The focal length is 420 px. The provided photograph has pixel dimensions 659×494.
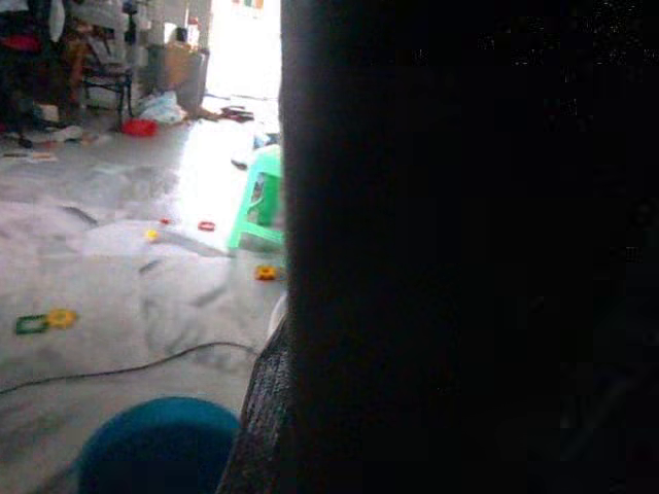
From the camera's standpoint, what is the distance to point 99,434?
66.6 cm

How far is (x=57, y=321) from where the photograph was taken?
114.0cm

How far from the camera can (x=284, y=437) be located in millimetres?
59

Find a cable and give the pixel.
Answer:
(125, 371)

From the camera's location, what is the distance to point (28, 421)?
894 millimetres

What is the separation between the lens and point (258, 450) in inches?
2.33

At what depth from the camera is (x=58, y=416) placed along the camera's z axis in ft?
3.00

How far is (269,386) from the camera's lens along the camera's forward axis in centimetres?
6.8
